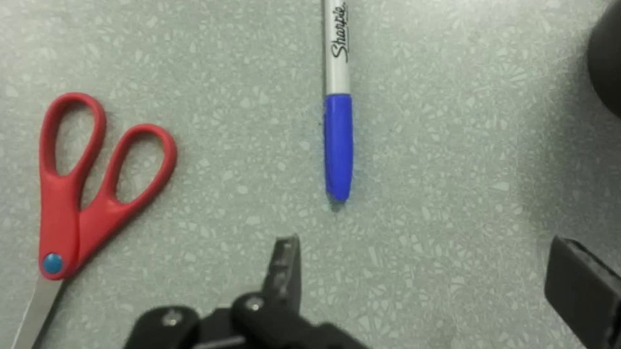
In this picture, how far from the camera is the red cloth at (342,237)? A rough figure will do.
Not in view.
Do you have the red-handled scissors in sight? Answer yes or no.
Yes.
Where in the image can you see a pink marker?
Not found.
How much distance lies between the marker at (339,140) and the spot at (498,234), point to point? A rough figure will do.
93 millimetres.
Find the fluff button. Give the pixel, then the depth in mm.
Fluff button not visible.
